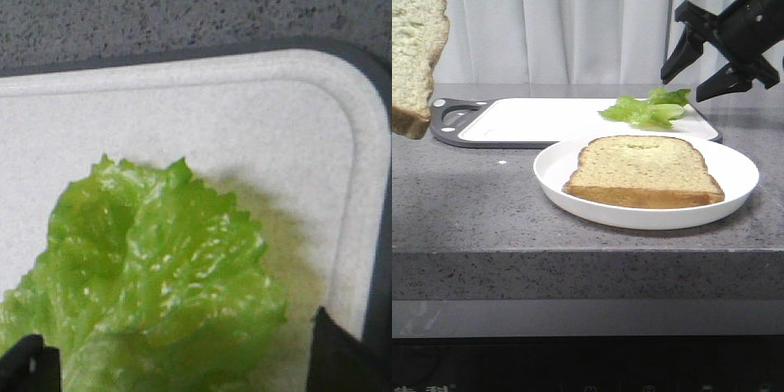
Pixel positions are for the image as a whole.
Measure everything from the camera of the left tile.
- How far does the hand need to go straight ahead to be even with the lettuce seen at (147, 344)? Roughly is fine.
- 0.03 m.
